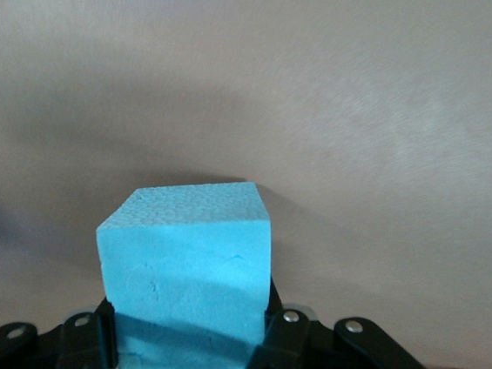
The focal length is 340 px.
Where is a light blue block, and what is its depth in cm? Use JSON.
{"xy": [185, 251], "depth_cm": 11.5}
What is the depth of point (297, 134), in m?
0.17
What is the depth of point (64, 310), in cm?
19.2
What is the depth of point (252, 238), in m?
0.11
